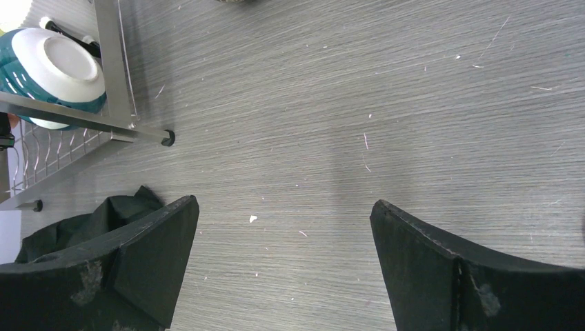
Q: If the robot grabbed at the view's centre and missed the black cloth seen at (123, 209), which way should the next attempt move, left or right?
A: left
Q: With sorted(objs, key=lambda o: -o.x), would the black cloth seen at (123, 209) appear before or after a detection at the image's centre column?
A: after
